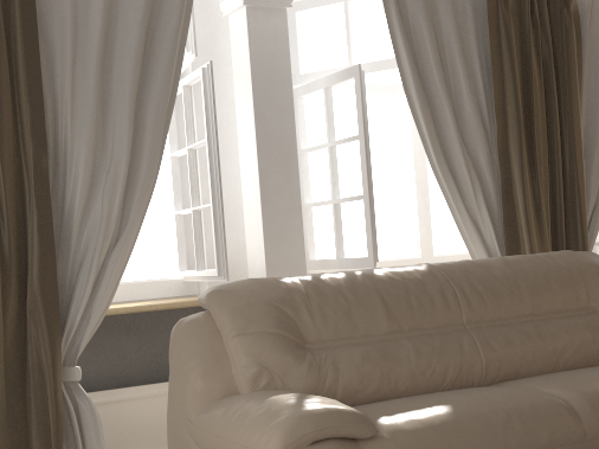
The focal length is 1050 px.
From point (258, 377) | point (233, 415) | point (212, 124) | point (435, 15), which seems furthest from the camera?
point (435, 15)

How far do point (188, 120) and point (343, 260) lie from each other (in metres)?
0.96

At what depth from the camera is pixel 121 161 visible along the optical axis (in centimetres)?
404

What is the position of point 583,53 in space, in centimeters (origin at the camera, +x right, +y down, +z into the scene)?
(139, -84, 508)

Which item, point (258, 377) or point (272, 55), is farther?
point (272, 55)

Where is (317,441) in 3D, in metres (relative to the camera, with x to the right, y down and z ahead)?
(0.05, 0.59, 2.87)

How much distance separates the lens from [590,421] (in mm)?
3233

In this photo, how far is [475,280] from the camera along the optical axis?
3.89 metres

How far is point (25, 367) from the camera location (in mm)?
3907

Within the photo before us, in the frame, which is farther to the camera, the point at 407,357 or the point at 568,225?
the point at 568,225

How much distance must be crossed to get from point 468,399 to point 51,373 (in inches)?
60.1

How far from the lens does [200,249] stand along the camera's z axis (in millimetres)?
4690

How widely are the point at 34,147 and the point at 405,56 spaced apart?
1.68 metres

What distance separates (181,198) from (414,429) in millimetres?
2285

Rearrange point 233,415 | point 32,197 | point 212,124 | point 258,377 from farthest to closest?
1. point 212,124
2. point 32,197
3. point 258,377
4. point 233,415

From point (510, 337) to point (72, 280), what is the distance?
65.0 inches

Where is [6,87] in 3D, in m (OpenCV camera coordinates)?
(-1.03, -0.49, 3.83)

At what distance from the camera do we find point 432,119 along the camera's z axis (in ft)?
15.4

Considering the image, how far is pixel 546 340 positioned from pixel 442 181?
112cm

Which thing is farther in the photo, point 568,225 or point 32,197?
point 568,225

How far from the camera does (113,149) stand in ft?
13.3

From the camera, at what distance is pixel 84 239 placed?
4.04m

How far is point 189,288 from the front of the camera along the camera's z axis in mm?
5030
